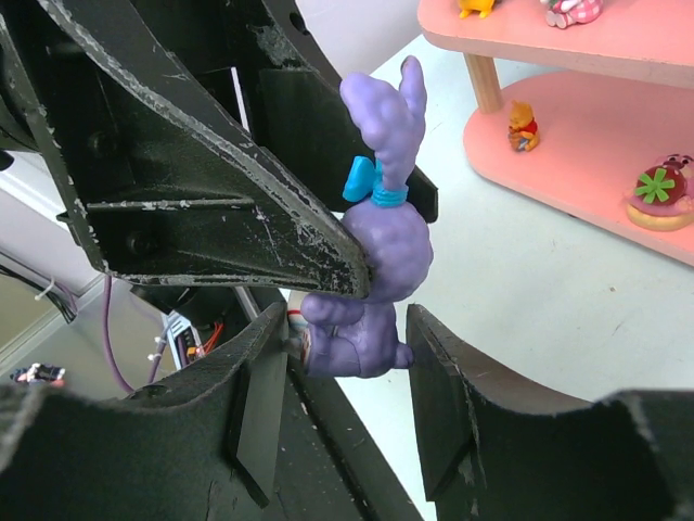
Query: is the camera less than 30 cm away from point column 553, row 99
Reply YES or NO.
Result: NO
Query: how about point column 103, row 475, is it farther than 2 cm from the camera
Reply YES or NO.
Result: YES
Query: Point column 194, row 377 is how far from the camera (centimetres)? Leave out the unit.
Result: 8.3
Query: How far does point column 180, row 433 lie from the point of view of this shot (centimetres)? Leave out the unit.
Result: 5.5
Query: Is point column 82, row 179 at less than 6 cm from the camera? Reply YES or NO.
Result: NO
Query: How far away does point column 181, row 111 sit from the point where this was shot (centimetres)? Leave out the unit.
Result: 9.5
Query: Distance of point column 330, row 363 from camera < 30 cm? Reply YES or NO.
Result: YES
